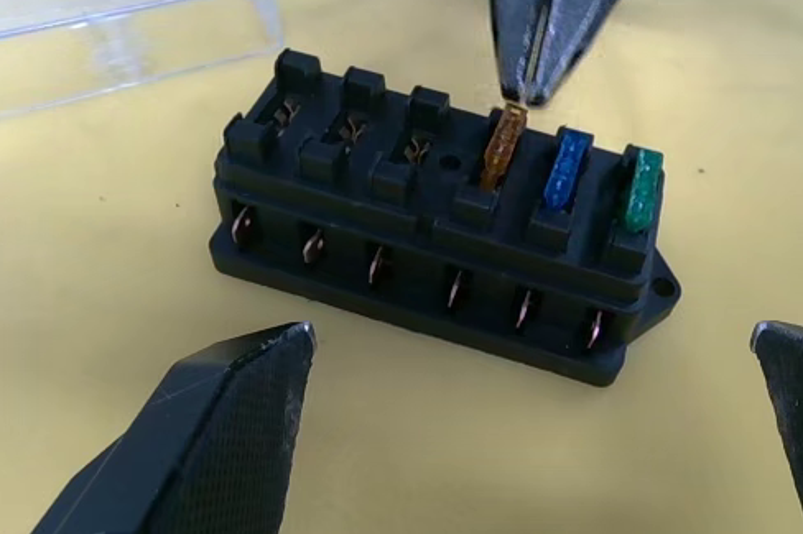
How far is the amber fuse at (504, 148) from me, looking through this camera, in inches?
It's about 5.2 in away.

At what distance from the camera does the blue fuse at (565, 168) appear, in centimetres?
Maybe 13.2 cm.

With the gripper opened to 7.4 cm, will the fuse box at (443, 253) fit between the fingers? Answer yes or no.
yes

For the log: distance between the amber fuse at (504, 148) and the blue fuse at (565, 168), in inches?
Roughly 0.5 in in a straight line.

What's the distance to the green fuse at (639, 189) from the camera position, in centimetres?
I'd say 13.0 cm.

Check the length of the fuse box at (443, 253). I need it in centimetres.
Looks like 10.5 cm.

